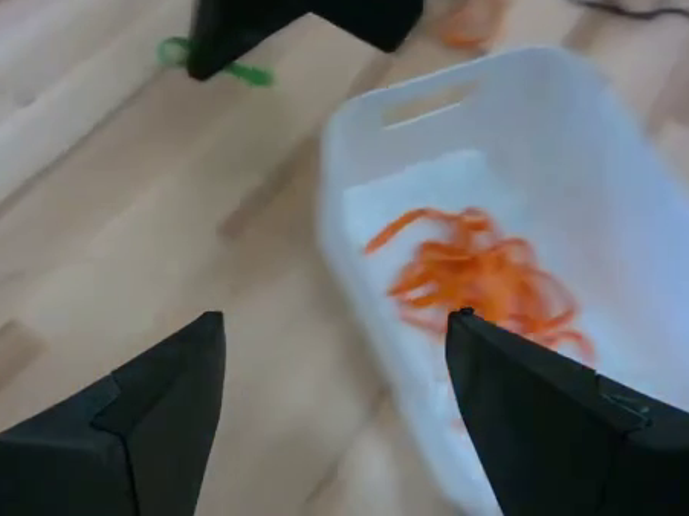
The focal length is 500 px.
fingertips—the white basket at (535, 151) distance? (Unit: cm)
=> approx. 21.4 centimetres
